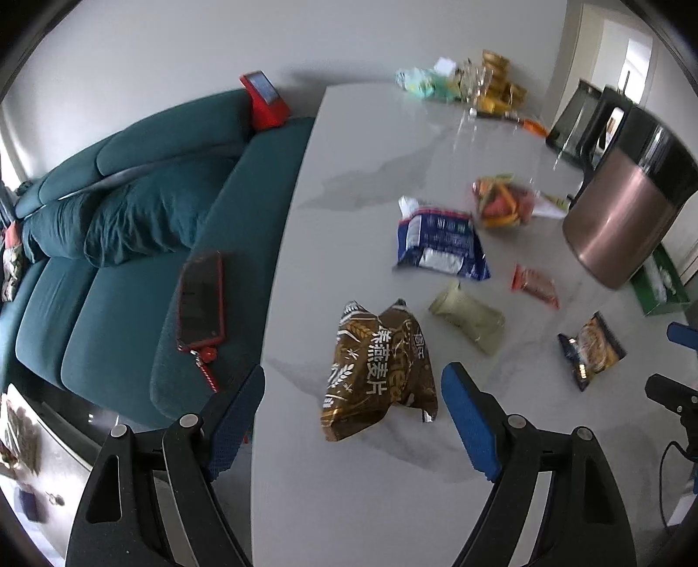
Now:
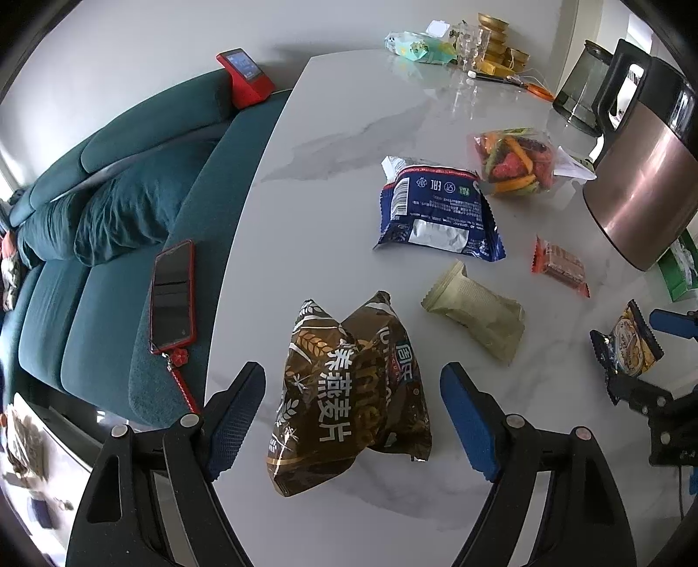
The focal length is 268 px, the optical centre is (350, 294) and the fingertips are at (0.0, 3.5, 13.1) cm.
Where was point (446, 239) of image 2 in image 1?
[446, 263]
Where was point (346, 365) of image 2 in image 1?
[387, 339]
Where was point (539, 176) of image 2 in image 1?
[521, 215]
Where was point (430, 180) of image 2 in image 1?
[436, 219]
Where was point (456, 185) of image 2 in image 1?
[456, 223]
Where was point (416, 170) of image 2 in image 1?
[426, 212]
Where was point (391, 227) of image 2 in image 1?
[406, 254]
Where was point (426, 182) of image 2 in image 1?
[433, 220]
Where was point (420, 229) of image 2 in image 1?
[428, 255]
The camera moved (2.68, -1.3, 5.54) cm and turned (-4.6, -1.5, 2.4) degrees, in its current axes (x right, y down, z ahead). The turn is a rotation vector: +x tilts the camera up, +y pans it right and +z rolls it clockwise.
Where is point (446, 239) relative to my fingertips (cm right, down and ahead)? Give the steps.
Match in image 1: (446, 263)
Lens distortion: small
Without the rotation = (446, 263) rotated by (4.6, 1.5, -2.4) degrees = (453, 236)
Disparity in x = 453 − 446 = 7 px, too small to triangulate
Depth by eye ≈ 16.3 cm
Right of the camera ≈ 6.2 cm
Down from the camera ≈ -3.6 cm
From the fingertips = (right, down, depth) − fingertips = (6.2, -3.6, 16.3) − (0.0, 3.5, 13.1) = (6.2, -7.1, 3.2) cm
Would the fingertips close on that exact spot? no
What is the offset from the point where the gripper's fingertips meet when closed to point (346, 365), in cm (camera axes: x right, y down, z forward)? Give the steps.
Match in image 1: (387, 339)
Lens distortion: small
Without the rotation = (387, 339) rotated by (4.6, 1.5, -2.4) degrees = (395, 316)
Disparity in x = 395 − 346 = 49 px
Pixels from centre = 395 − 350 = 45 px
Depth = (focal length × move right − pixels from centre × move ahead) / disparity = (268 × 2.68 − 45 × 5.54) / 49 = (718.24 − 249.3) / 49 = 468.94 / 49 = 9.6 cm
Right of the camera = (x − centre x) × depth / focal length = (346 − 350) × 9.6 / 268 = -0.1 cm
Down from the camera = (y − centre y) × depth / focal length = (365 − 294) × 9.6 / 268 = 2.5 cm
From the fingertips = (right, down, depth) − fingertips = (-0.1, 2.5, 9.6) − (0.0, 3.5, 13.1) = (-0.1, -1.0, -3.5) cm
Would the fingertips close on that exact spot? maybe
